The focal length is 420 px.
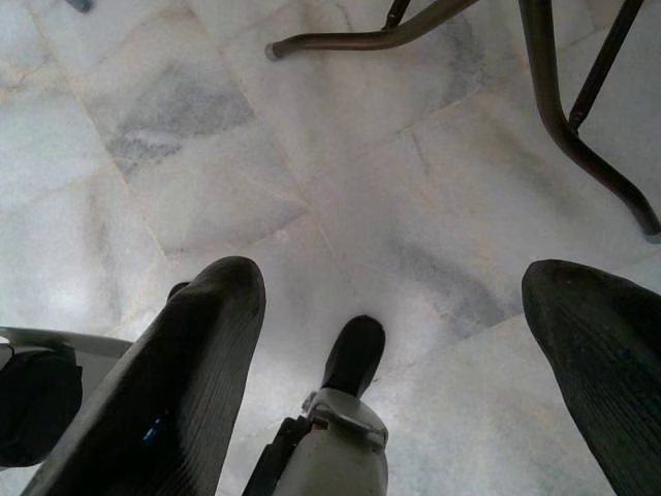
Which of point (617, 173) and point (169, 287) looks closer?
point (617, 173)

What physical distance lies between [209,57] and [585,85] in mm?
563

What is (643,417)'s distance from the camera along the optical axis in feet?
0.204

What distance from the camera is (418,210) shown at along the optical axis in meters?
0.642

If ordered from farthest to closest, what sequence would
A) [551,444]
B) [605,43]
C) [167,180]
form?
[167,180]
[551,444]
[605,43]

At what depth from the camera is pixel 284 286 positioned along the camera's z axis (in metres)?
0.657

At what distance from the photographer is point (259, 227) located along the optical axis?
667mm

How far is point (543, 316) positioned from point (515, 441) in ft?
2.048

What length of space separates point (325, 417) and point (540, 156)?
0.519 metres

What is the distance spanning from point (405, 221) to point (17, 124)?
70.6 cm

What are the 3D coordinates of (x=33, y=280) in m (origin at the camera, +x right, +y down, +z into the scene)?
(-0.511, 0.063, 0.710)

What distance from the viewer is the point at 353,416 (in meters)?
0.341

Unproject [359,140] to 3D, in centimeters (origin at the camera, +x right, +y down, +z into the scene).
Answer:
(4.6, -16.5, 66.0)

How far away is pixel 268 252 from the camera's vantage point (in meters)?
0.663

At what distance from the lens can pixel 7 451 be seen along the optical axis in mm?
296

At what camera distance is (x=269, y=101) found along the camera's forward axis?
68.0cm

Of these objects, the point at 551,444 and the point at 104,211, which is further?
the point at 104,211
